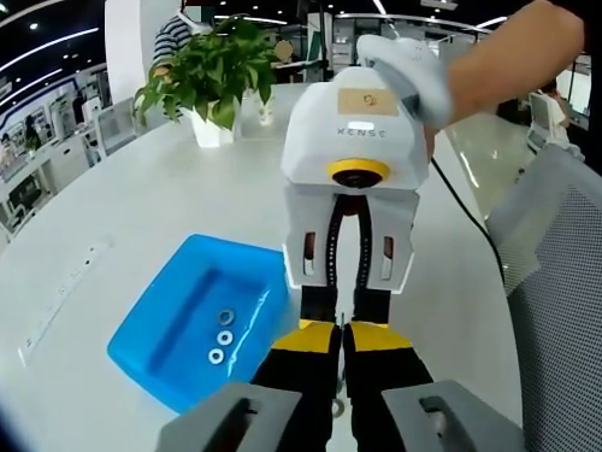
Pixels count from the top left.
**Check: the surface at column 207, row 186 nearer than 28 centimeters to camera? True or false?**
false

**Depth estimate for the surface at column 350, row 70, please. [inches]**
It's 3.9 inches away.

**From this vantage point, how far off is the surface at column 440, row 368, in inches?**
Estimated at 6.8 inches.

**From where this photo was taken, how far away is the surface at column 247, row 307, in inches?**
I'd say 9.8 inches.

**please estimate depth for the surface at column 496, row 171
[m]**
Estimated at 2.032 meters.

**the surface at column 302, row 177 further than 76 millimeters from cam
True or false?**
true

